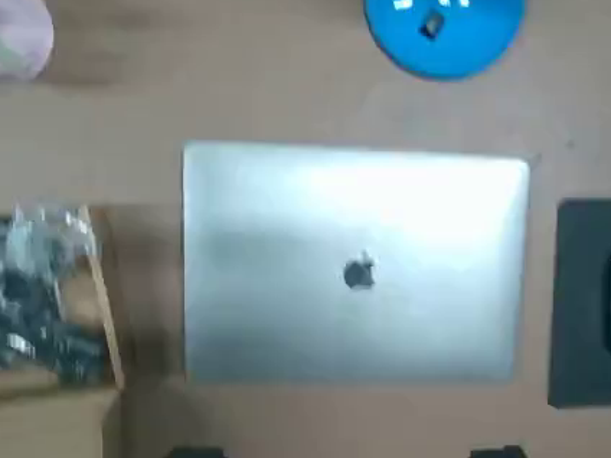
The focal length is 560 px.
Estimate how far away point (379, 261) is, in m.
0.507
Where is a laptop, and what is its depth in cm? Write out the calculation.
Pixel: (340, 264)
Edge pixels: (184, 261), (523, 263)
Size in the image = sqrt((523 - 184)**2 + (263 - 261)**2) = 339 px
Actual size ~ 30.7 cm
Depth = focal length * actual size / size in the image = 560 * 30.7 / 339 = 50.7 cm
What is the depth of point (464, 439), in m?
0.551
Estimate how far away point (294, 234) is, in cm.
49.4
